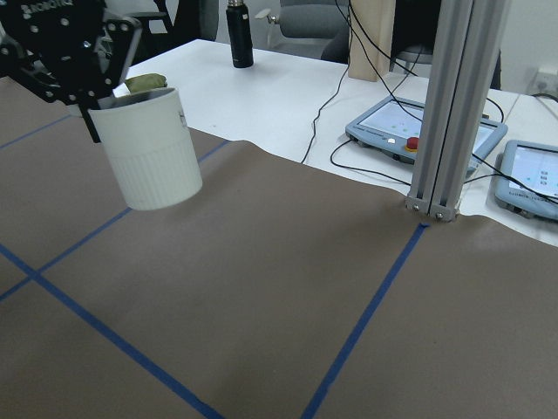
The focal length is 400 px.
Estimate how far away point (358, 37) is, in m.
1.139
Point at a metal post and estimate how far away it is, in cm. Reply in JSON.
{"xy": [453, 105], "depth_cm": 46.5}
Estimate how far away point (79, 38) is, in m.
0.351
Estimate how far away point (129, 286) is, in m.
0.510
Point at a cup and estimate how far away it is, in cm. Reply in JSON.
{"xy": [150, 157], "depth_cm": 39.6}
